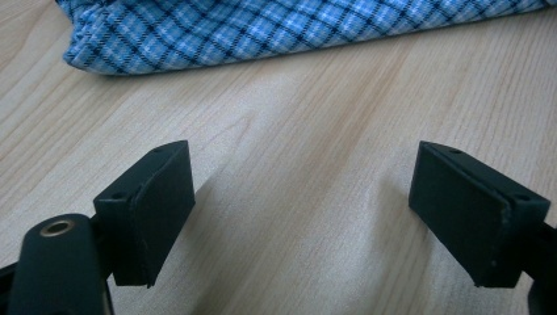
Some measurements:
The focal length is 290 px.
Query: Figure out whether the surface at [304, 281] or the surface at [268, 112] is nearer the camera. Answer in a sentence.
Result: The nearer to the camera, of the surface at [268, 112] and the surface at [304, 281], is the surface at [304, 281].
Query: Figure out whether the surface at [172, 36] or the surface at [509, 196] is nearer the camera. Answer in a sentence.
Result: The nearer to the camera, of the surface at [509, 196] and the surface at [172, 36], is the surface at [509, 196].
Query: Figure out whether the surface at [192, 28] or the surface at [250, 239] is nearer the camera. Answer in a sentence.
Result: The nearer to the camera, of the surface at [250, 239] and the surface at [192, 28], is the surface at [250, 239].
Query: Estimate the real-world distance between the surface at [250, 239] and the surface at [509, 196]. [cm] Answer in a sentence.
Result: The real-world distance between the surface at [250, 239] and the surface at [509, 196] is approximately 8.4 cm.
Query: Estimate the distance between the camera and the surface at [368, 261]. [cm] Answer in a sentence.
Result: Seen from the camera, the surface at [368, 261] lies at a depth of 10.9 cm.
